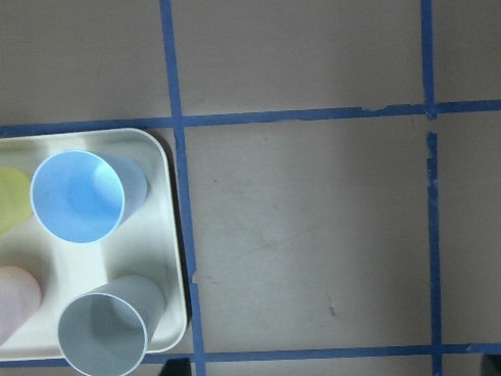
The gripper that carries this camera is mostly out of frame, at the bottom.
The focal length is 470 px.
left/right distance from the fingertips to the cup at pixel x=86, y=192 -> 22 centimetres left
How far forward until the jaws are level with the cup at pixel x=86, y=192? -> About 29 centimetres
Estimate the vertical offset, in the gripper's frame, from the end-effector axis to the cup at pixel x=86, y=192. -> 3 centimetres up
